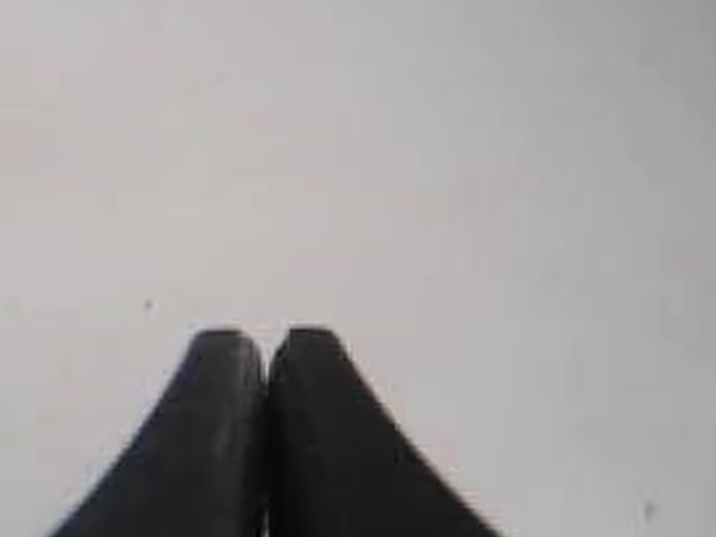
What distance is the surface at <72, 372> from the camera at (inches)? 15.0 inches
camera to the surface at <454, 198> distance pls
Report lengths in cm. 44.5 centimeters
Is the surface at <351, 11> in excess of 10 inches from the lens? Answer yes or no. yes
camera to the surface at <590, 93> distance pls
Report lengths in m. 0.493 meters
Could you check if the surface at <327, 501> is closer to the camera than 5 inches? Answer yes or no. yes
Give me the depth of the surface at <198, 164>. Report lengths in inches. 18.2 inches
